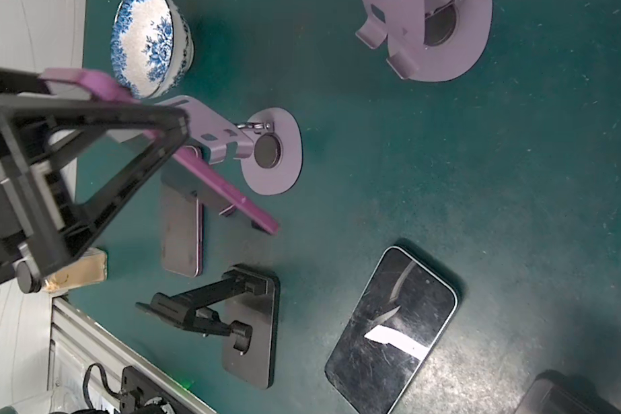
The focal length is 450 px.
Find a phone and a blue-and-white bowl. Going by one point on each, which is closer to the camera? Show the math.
Phone: pixel (404, 308), depth ≈ 38.0 cm
Blue-and-white bowl: pixel (149, 31), depth ≈ 51.2 cm
Comparison: 38.0 < 51.2
Closer: phone
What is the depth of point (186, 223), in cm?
54.7
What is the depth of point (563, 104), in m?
0.32
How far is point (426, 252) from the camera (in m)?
0.38
